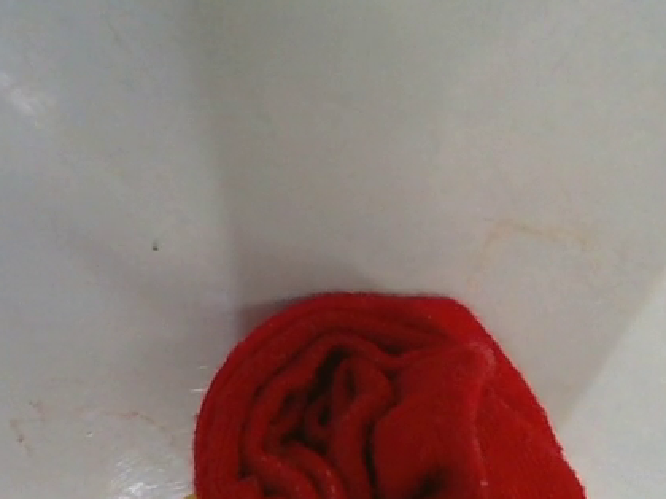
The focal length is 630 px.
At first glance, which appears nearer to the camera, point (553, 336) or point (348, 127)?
point (348, 127)

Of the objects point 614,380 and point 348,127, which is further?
point 614,380

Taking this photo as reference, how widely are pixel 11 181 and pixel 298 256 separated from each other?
0.111 ft

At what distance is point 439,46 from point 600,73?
18mm

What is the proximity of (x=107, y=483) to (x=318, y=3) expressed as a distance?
81 mm

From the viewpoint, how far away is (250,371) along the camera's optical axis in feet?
0.26

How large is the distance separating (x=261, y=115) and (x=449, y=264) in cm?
3.1

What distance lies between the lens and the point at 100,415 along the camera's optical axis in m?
0.09

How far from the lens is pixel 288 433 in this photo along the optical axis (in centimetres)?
7.8

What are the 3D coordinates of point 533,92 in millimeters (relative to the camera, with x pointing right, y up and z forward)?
(22, 17, 70)

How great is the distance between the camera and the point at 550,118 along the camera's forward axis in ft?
0.23

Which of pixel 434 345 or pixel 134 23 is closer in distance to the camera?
pixel 134 23

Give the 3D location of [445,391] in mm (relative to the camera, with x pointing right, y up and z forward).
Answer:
(14, -17, 75)

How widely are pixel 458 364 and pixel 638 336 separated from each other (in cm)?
3.2

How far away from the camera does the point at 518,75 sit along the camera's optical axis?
0.224ft

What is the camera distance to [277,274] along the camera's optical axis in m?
0.08

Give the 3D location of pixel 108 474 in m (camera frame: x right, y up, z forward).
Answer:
(-0.036, -0.036, 0.097)

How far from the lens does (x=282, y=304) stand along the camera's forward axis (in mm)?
82

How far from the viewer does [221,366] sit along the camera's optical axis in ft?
0.27

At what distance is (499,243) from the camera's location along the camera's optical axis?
80mm
